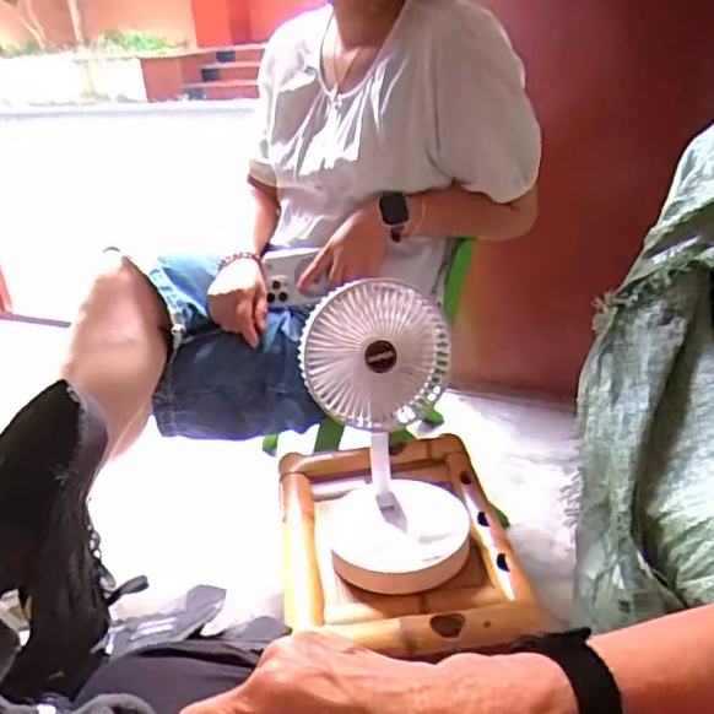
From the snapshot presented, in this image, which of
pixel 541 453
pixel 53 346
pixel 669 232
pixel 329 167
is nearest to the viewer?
pixel 669 232

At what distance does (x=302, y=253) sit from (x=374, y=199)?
0.137 metres

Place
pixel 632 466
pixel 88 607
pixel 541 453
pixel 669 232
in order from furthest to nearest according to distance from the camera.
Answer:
pixel 541 453 > pixel 669 232 > pixel 632 466 > pixel 88 607

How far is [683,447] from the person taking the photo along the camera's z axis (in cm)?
67.4

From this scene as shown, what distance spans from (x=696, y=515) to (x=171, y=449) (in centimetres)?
109.6

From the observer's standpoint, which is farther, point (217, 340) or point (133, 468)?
point (133, 468)

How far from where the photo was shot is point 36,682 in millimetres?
481

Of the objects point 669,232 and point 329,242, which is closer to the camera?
point 669,232

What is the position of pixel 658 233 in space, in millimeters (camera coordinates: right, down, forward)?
(337, -138, 808)

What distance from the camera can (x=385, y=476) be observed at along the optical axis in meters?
0.921

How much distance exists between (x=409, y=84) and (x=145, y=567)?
1.116 metres

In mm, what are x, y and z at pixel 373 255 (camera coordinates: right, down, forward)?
(24, -148, 1056)

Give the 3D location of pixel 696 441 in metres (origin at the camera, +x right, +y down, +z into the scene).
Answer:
(0.313, 0.078, 0.667)

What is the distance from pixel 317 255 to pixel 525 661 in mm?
798

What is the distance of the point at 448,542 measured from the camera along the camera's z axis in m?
0.829

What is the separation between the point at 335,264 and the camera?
1.070 metres

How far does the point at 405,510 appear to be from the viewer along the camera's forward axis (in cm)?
89.8

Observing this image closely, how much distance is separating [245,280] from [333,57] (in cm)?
34.7

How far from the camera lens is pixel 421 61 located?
88.6 centimetres

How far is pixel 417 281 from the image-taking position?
1153mm

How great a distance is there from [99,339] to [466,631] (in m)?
0.576

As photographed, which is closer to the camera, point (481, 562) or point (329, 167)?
point (481, 562)

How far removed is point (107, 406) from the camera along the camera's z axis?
0.998 metres
